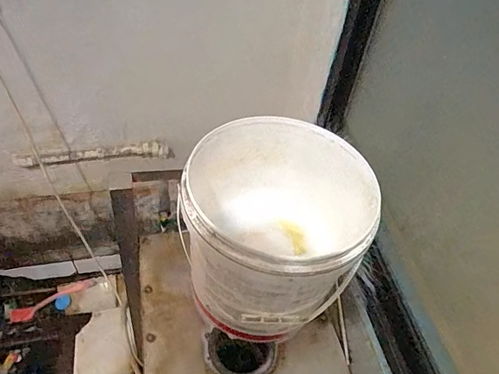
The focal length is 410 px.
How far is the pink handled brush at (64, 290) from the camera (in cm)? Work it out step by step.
Opposite edges: (8, 320), (97, 280)
True size across the view ≈ 38.3 cm
Apparent size = sqrt((97 - 8)^2 + (320 - 280)^2) = 98 px
Distance = focal length * true size / apparent size = 410 * 38.3 / 98 = 160.2 cm
